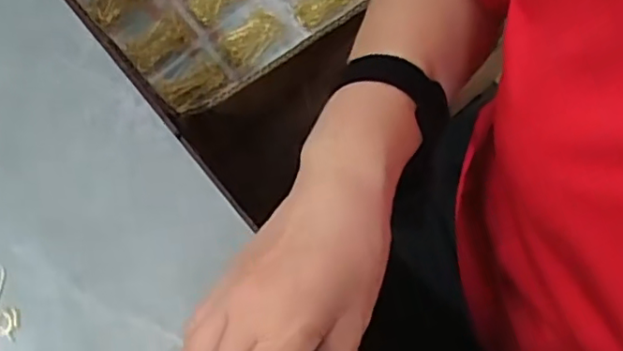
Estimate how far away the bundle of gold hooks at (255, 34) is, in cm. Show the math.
Edge pixels: (226, 58), (278, 19)
Physical span ≈ 6.8 cm
Span in pixels = sqrt((278 - 226)^2 + (58 - 19)^2) = 65 px
Focal length ≈ 620 px
Distance from the camera = focal length * physical span / span in pixels = 620 * 6.8 / 65 = 64.9 cm
